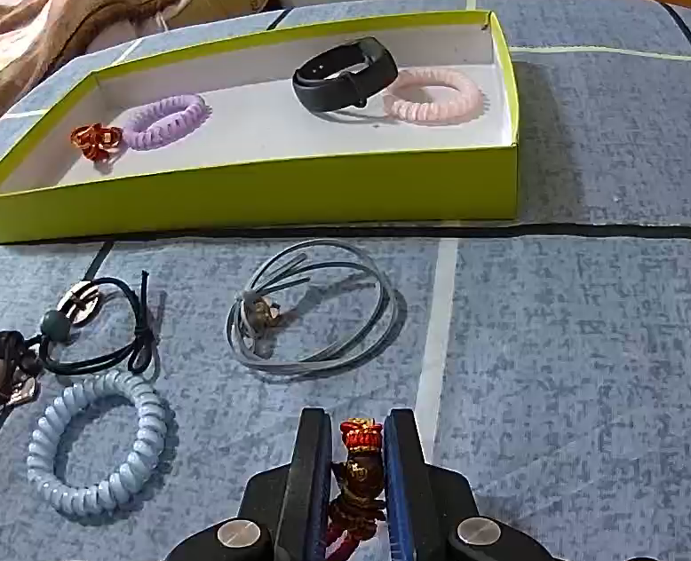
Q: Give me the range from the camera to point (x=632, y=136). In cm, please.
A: 22.2 cm.
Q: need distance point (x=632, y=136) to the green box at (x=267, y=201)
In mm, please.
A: 167 mm.
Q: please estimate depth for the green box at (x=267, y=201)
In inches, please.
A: 8.3 in.
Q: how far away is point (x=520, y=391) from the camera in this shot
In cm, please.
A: 15.0 cm.
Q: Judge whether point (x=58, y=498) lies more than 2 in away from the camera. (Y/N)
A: Y.
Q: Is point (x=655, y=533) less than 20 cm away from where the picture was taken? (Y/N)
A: Y.
